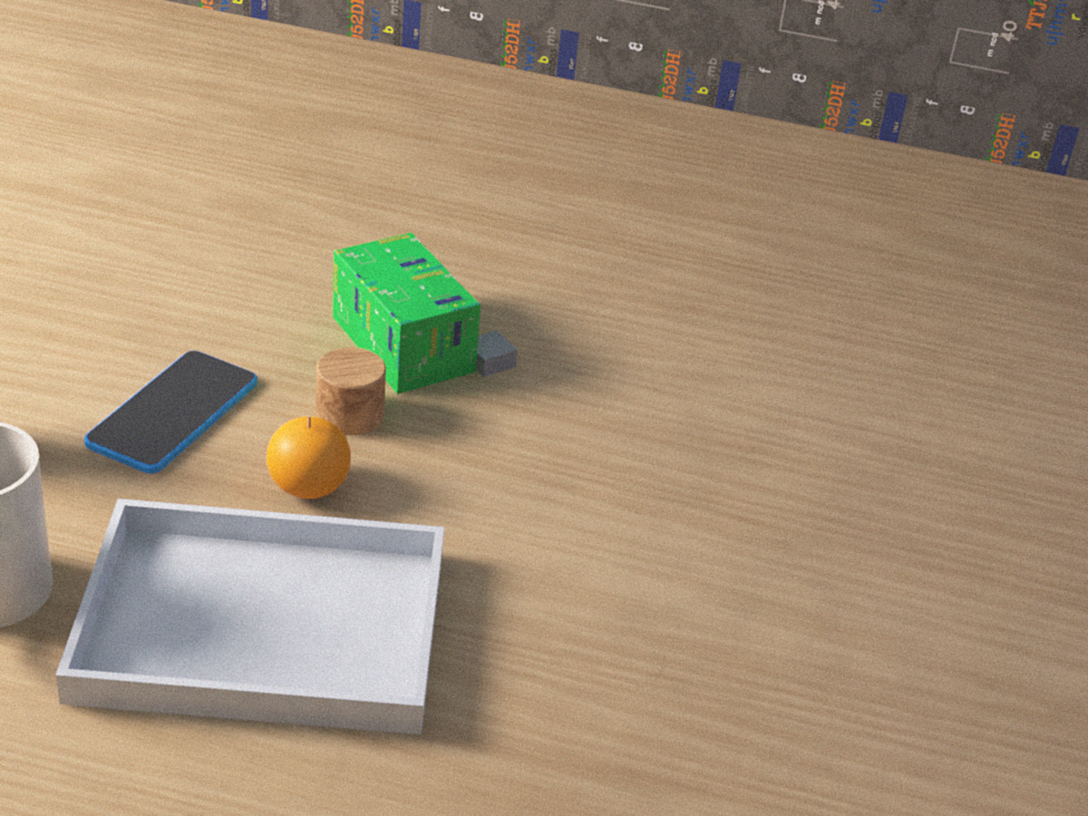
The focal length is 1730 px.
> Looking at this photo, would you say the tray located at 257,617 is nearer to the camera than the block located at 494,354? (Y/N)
Y
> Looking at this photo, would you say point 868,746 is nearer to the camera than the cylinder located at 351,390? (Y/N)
Y
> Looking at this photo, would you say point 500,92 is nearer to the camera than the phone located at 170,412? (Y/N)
N
